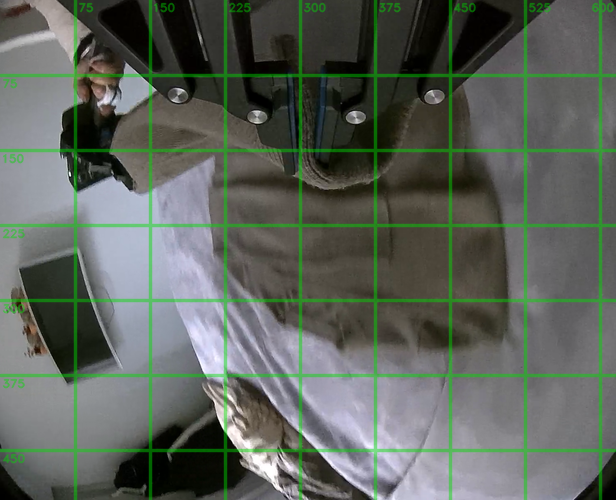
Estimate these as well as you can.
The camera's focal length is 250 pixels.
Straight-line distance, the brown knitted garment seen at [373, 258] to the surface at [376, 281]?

30 mm

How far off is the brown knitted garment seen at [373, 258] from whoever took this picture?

293 mm

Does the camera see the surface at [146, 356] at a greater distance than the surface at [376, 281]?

Yes

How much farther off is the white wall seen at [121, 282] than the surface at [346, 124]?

1069 mm

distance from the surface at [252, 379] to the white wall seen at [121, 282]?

1075 mm

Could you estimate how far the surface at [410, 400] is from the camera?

299 mm

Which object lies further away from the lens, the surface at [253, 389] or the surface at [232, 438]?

The surface at [232, 438]

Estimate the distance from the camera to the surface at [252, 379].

588 mm

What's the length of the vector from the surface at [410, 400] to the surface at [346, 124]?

369 mm

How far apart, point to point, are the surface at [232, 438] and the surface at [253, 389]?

546 mm

